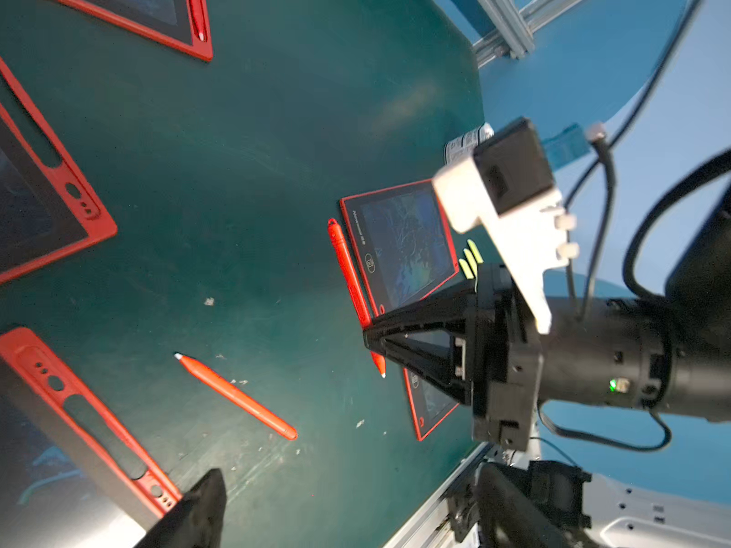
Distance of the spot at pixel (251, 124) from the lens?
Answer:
~26.5 cm
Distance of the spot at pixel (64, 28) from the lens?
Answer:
~18.4 cm
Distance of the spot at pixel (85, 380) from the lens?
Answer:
~16.1 cm
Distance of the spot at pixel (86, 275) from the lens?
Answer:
~16.9 cm
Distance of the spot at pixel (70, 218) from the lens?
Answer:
~16.8 cm
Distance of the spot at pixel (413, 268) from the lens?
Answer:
~41.2 cm
